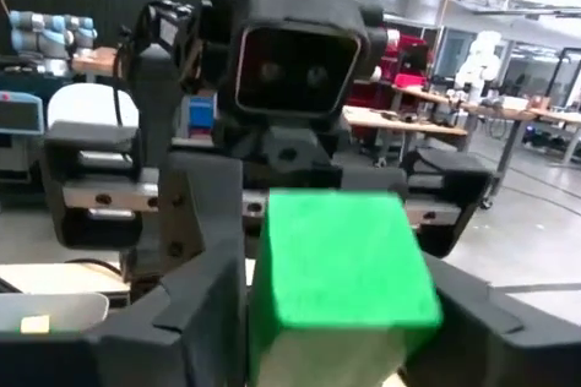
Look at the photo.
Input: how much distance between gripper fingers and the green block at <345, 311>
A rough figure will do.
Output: About 4 cm from the green block at <345, 311>.
